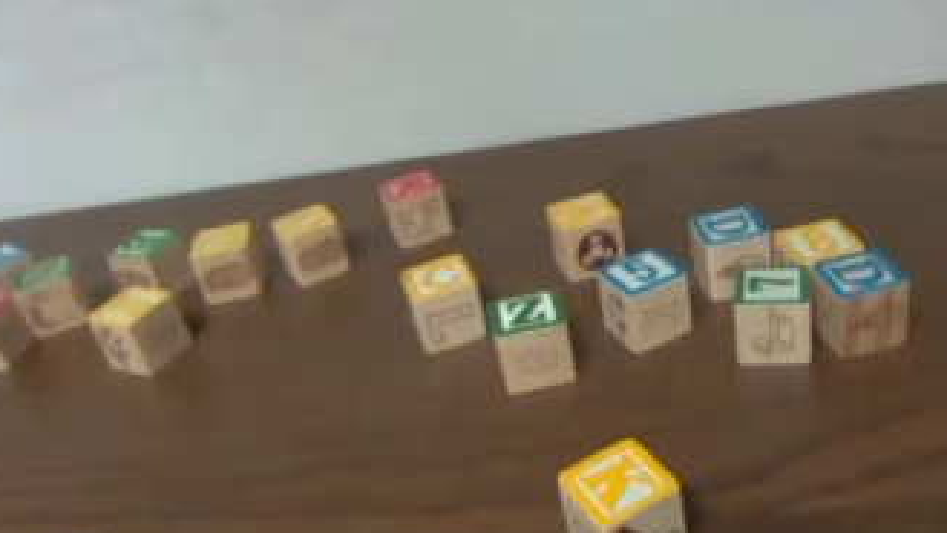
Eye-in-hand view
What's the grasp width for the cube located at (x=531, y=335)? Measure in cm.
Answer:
I'd put it at 2.9 cm.
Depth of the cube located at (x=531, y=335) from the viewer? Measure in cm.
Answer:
38.2 cm, roughly.
